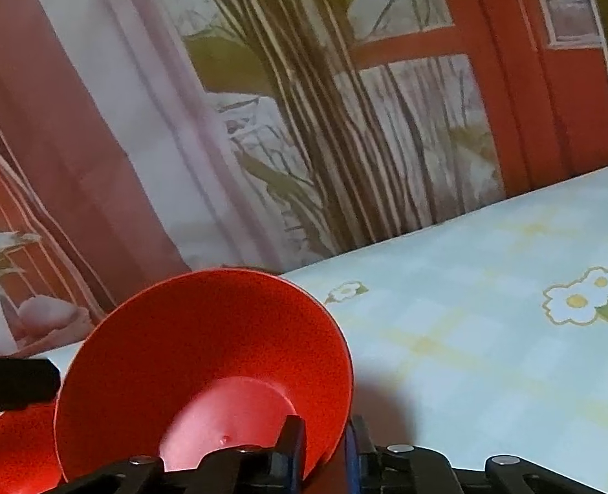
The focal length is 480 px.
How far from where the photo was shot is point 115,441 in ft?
0.56

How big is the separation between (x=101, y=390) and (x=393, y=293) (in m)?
0.16

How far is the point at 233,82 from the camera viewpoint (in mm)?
349

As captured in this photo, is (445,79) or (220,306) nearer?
(220,306)

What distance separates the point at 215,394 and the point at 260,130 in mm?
225

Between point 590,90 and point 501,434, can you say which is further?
point 590,90

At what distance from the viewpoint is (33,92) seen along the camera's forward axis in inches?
14.37

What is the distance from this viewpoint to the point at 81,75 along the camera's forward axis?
357mm

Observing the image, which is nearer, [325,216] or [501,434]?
[501,434]

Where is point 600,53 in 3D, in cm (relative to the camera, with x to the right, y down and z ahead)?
(21.2, -15.0, 28.7)

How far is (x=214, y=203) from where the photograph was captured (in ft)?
1.33

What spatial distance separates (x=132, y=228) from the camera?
43.2 cm

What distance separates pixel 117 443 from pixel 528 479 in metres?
0.16

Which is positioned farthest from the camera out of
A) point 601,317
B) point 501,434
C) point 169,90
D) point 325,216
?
point 325,216

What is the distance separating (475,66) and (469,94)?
0.069 ft

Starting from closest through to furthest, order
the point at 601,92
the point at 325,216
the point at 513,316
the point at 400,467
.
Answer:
the point at 400,467
the point at 513,316
the point at 601,92
the point at 325,216

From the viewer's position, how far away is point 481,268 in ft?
0.84

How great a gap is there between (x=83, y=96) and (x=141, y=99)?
2.17 inches

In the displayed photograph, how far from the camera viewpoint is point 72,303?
0.49m

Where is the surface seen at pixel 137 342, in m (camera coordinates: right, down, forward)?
(-0.069, 0.038, 0.190)

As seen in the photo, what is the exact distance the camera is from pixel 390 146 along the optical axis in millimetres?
355

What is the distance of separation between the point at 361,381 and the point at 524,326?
8.0 cm

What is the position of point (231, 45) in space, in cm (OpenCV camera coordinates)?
(-5.3, -15.0, 33.4)
